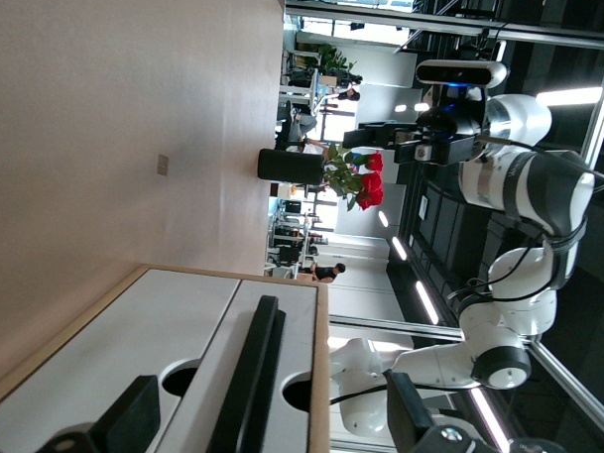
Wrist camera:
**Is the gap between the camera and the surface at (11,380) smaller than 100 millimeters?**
no

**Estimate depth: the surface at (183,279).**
In this image, the depth of the surface at (183,279) is roughly 401 millimeters.

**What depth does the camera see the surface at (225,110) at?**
The distance between the camera and the surface at (225,110) comes out to 709 millimeters.

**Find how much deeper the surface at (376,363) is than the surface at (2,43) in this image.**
In this image, the surface at (376,363) is behind the surface at (2,43) by roughly 665 millimeters.

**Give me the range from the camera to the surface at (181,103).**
Along the camera's viewing axis, the surface at (181,103) is 487 millimeters out.

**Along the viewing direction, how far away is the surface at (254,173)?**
As far as I can tell, the surface at (254,173) is 1115 millimeters from the camera.

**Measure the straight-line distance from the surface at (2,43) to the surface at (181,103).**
A string stretched from the surface at (2,43) to the surface at (181,103) would measure 277 millimeters.

